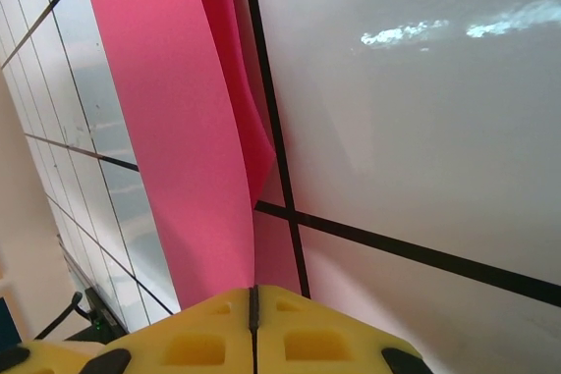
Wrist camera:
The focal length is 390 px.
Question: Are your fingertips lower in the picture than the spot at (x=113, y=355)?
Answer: no

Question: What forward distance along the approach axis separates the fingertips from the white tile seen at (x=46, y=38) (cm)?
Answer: 22.5

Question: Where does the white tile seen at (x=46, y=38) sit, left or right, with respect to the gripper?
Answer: left

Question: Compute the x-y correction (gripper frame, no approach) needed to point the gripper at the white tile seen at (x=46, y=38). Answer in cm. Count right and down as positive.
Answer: -14.9, -2.9

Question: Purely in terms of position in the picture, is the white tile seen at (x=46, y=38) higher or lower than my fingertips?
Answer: higher

